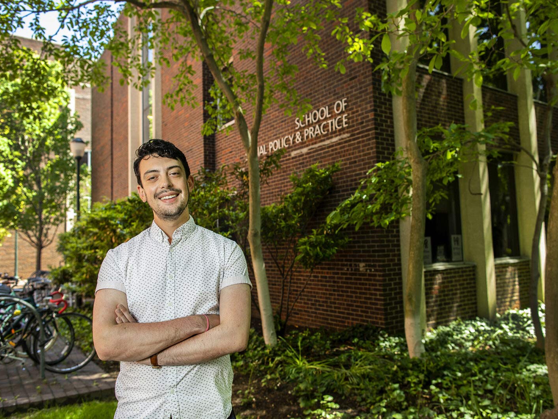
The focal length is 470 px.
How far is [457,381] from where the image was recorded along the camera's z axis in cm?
490

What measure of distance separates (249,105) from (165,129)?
16.6 ft

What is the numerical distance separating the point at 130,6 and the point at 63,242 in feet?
23.2

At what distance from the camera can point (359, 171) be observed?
7.79 meters

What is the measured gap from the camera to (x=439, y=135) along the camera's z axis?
8.55m

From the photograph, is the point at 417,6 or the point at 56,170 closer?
the point at 417,6

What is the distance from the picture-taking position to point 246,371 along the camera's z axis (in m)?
5.78

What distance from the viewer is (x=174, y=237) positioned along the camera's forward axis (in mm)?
2090

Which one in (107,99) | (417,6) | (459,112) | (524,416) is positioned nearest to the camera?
(524,416)

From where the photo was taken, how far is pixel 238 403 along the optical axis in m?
4.82

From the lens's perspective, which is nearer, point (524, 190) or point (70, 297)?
point (524, 190)

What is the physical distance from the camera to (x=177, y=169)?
2.10 metres

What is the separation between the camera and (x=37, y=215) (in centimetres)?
1785

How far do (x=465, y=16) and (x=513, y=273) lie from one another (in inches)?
272

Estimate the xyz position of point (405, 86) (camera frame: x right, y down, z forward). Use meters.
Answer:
(1.43, -1.39, 5.27)

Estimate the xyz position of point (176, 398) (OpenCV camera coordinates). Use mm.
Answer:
(-412, 763, 1905)

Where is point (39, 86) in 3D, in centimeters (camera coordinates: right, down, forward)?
(-351, -180, 697)

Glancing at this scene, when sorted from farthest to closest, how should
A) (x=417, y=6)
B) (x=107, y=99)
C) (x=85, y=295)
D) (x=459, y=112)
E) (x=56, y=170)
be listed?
(x=107, y=99) > (x=56, y=170) > (x=85, y=295) > (x=459, y=112) > (x=417, y=6)

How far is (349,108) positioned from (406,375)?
4.64 m

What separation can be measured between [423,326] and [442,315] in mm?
759

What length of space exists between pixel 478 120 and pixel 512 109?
189cm

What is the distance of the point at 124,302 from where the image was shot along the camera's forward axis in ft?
6.62

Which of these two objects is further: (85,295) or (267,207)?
(85,295)
